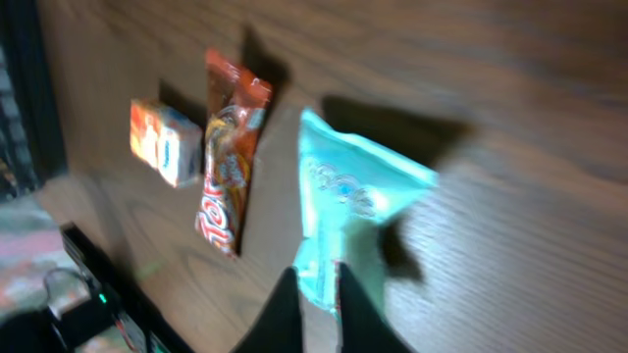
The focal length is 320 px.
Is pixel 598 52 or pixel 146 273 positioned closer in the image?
pixel 598 52

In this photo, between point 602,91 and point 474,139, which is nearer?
point 602,91

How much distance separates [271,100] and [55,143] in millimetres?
458

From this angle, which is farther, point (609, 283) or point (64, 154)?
point (64, 154)

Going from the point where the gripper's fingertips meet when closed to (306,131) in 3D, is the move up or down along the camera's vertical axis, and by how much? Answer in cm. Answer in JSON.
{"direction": "up", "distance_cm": 6.0}

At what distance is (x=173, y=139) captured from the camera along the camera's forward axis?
253mm

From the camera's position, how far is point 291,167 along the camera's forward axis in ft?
0.743

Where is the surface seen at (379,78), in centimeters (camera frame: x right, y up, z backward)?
(3.6, 5.1, -17.0)

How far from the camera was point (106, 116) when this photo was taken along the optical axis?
0.382 m

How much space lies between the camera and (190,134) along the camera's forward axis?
0.857 feet

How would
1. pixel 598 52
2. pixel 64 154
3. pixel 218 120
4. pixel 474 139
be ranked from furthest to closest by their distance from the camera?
pixel 64 154
pixel 218 120
pixel 474 139
pixel 598 52

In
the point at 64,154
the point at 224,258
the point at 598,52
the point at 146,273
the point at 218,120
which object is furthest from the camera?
the point at 64,154

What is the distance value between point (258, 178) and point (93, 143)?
31.5 centimetres

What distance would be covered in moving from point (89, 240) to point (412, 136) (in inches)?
24.72

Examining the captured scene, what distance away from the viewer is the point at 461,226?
16.7cm

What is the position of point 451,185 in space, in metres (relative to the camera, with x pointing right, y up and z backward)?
(0.073, -0.005, -0.164)

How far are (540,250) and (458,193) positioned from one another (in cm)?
4.4

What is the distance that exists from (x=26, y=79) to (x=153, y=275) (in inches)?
12.42

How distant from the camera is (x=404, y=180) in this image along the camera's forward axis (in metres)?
0.146

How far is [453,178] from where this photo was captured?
0.162 meters

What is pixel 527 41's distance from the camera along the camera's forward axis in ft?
0.422

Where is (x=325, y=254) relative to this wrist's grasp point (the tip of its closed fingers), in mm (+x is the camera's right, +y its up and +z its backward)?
(8, -8, -78)

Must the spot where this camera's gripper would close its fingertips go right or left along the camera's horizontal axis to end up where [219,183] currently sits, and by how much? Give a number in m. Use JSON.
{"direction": "left", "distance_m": 0.069}

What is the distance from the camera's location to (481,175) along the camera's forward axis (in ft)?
0.504

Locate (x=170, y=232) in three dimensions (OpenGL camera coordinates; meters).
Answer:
(-0.165, -0.068, -0.372)

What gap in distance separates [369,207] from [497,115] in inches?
2.81

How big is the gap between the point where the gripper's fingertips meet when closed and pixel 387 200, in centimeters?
7.0
